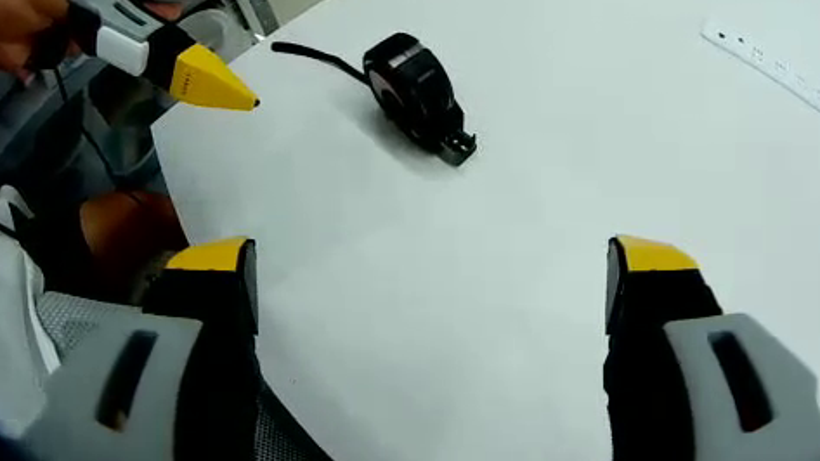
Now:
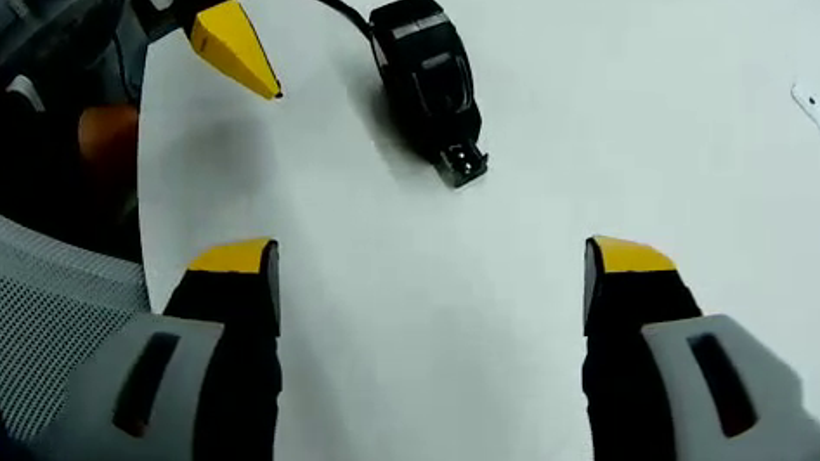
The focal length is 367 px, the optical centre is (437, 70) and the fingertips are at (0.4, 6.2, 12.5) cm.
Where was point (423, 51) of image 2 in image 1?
[416, 71]
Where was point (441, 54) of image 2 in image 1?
[428, 71]
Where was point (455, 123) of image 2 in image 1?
[445, 119]
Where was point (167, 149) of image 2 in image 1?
[203, 198]
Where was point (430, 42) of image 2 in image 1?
[419, 64]
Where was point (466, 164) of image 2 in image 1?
[461, 146]
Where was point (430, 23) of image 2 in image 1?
[414, 52]
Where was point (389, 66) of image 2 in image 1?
[390, 89]
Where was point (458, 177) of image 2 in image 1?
[458, 157]
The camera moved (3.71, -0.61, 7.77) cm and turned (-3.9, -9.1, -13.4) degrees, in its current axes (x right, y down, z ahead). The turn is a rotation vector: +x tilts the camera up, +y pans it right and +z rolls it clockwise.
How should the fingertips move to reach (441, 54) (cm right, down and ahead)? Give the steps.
Match in image 1: (428, 71)
Lens distortion: small
With the camera's turn undone = (428, 71) rotated by (3.9, 9.1, 13.4) degrees = (489, 51)
Parallax in x = 489 - 441 = 48 px
Pixels from centre = 489 - 437 = 52 px
Depth = (focal length * move right - pixels from centre * move ahead) / parallax = (367 * 3.71 - 52 * 7.77) / 48 = (1361.57 - 404.04) / 48 = 957.53 / 48 = 19.9 cm
Right of the camera = (x - centre x) * depth / focal length = (441 - 437) * 19.9 / 367 = 0.2 cm
Down from the camera = (y - centre y) * depth / focal length = (54 - 70) * 19.9 / 367 = -0.9 cm
Offset = (right, down, depth) - fingertips = (0.2, -0.9, 19.9) - (0.4, 6.2, 12.5) = (-0.2, -7.1, 7.4) cm
Between the fingers? no
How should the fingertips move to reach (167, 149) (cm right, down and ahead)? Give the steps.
Match in image 1: (203, 198)
Lens distortion: too large to triangulate
Depth by eye ≈ 25.0 cm
Right of the camera ≈ -23.4 cm
Down from the camera ≈ 6.9 cm
Offset = (right, down, depth) - fingertips = (-23.4, 6.9, 25.0) - (0.4, 6.2, 12.5) = (-23.8, 0.7, 12.5) cm
Between the fingers? no
